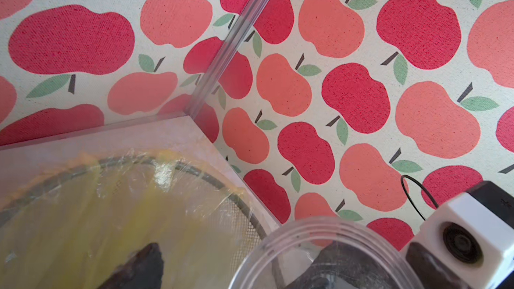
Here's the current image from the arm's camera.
- How far forward must the end effector still travel before its fingertips draw even with the yellow bag at (50, 224), in meters? Leave out the unit.
= 0.064
- The yellow bag at (50, 224) on the left side of the tool? (Y/N)
= Y
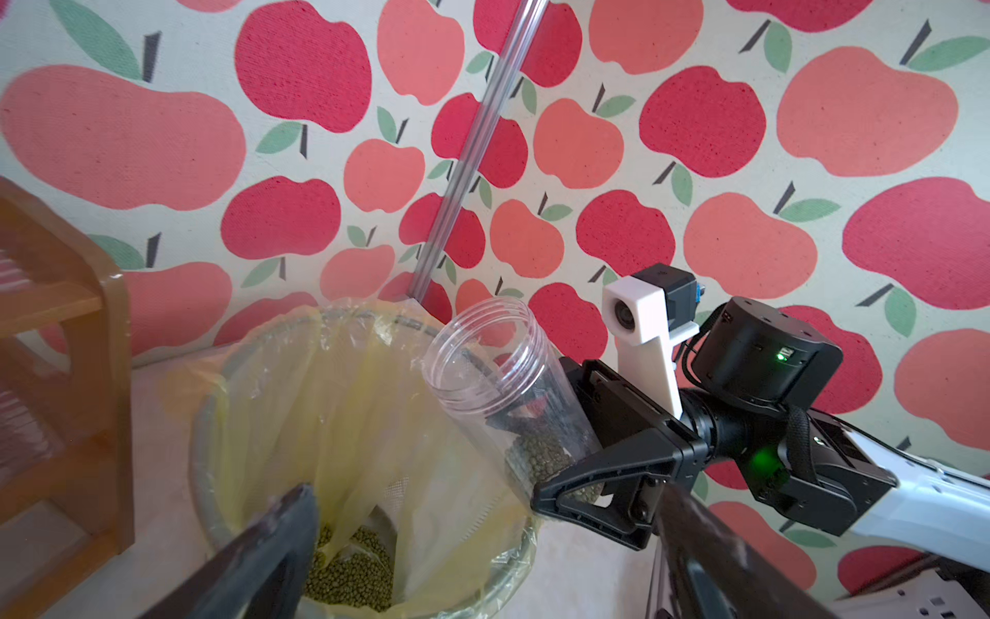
- How far forward must the end effector still travel before its fingertips draw even with the lined bin at (267, 402), in meters? Leave out the unit.
= 0.131
- The lined bin at (267, 402) on the left side of the tool? (Y/N)
= Y
